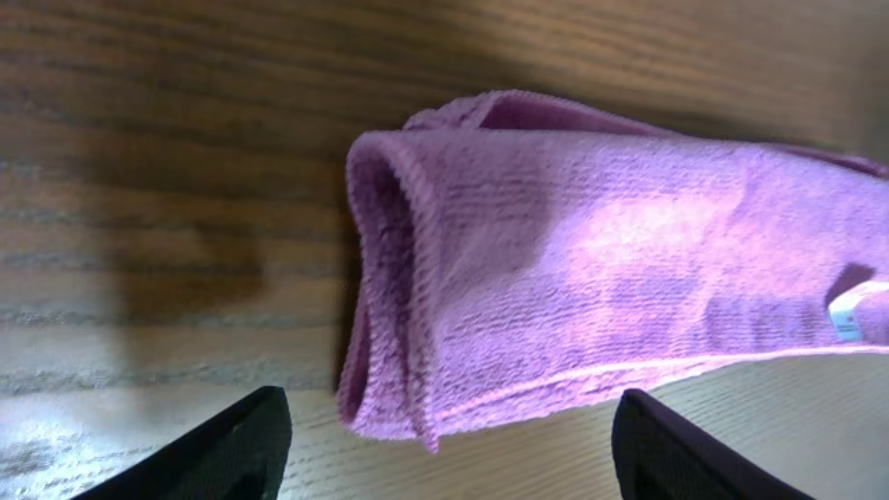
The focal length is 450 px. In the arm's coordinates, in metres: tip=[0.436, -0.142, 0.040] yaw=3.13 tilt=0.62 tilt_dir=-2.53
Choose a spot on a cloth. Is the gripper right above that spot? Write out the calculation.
Cloth: at (606, 254)
Where the gripper would land: (418, 389)
Gap right in the image ≈ 0.069 m
Gap up in the image ≈ 0.028 m
Image right, in the arm's axes = (cos(yaw), sin(yaw)) = (cos(3.13), sin(3.13)) = (-1.000, 0.012)
Image up, in the arm's axes = (-sin(yaw), cos(yaw)) = (-0.012, -1.000)
Move = gap right × image right + gap up × image up = 0.069 × (-1.000, 0.012) + 0.028 × (-0.012, -1.000) = (-0.069, -0.027) m
New position = tip + move = (0.436, -0.142) + (-0.069, -0.027) = (0.367, -0.169) m
Distance to move = √((-0.069)² + (-0.027)²) = 0.074 m
Lined up (within 0.02 m)? 0.074 ≥ 0.02, so no
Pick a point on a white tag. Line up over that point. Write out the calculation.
White tag: at (841, 307)
Where the gripper would land: (418, 389)
Gap right in the image ≈ 0.237 m
Gap up in the image ≈ -0.007 m, after correcting for the viewing angle (in raw pixels, the point is above the landing spot)
Image right, in the arm's axes = (cos(yaw), sin(yaw)) = (cos(3.13), sin(3.13)) = (-1.000, 0.012)
Image up, in the arm's axes = (-sin(yaw), cos(yaw)) = (-0.012, -1.000)
Move = gap right × image right + gap up × image up = 0.237 × (-1.000, 0.012) + (-0.007) × (-0.012, -1.000) = (-0.237, 0.010) m
New position = tip + move = (0.436, -0.142) + (-0.237, 0.010) = (0.199, -0.132) m
Distance to move = √((-0.237)² + 0.010²) = 0.237 m
Lined up already (within 0.02 m)? 0.237 ≥ 0.02, so no
